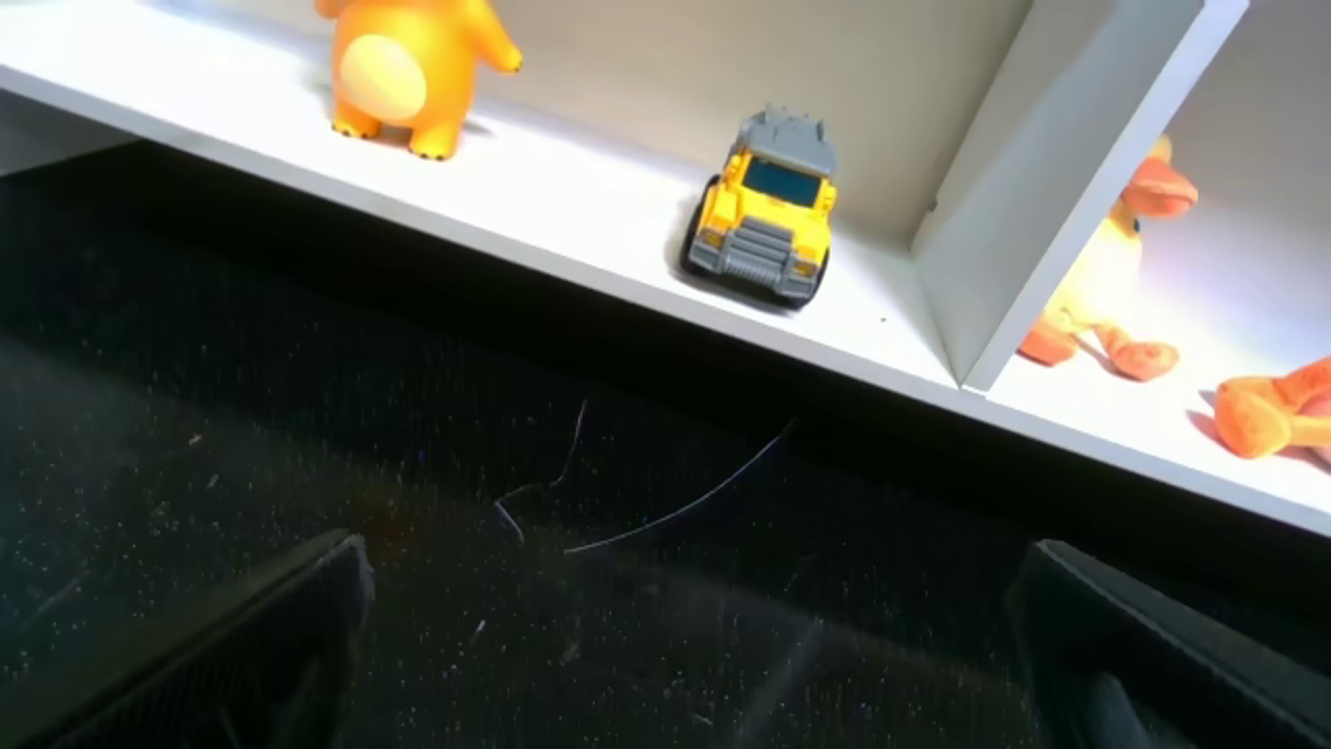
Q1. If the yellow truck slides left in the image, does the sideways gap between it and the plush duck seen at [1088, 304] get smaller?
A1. no

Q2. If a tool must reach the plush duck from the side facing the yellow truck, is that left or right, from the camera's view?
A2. left

